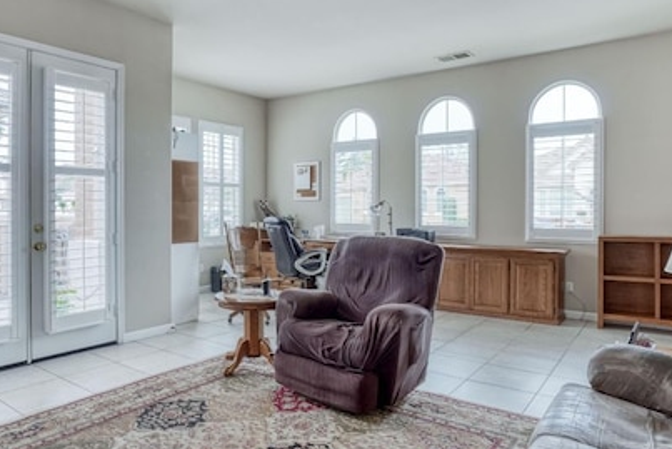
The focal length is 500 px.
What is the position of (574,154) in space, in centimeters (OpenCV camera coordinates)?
(254, -76, 572)

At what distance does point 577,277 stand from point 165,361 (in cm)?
438

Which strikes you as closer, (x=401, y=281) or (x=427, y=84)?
(x=401, y=281)

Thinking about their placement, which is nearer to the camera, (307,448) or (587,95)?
(307,448)

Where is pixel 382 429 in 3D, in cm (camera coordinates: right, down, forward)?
(24, 110, 276)

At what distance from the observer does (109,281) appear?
4100 millimetres

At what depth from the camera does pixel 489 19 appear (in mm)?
4720

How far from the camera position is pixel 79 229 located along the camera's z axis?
3.84 metres

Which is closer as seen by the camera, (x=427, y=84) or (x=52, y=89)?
(x=52, y=89)

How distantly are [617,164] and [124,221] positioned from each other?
4945 mm

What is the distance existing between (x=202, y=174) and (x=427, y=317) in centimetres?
465

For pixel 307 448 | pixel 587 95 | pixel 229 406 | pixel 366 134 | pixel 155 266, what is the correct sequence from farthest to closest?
1. pixel 366 134
2. pixel 587 95
3. pixel 155 266
4. pixel 229 406
5. pixel 307 448

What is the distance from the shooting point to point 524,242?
5.98m

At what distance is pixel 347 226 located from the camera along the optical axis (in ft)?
23.9

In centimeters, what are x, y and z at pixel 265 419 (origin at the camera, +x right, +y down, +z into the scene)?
(-40, 109, 281)

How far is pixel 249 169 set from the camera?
770 centimetres

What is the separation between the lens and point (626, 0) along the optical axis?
4.41 m

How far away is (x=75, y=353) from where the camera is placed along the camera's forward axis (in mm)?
3905

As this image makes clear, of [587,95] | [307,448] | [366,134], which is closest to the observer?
[307,448]

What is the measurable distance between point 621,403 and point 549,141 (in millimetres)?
4263

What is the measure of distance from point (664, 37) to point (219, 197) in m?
5.48

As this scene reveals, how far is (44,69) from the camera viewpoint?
11.7 feet

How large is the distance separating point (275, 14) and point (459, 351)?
3.36 m
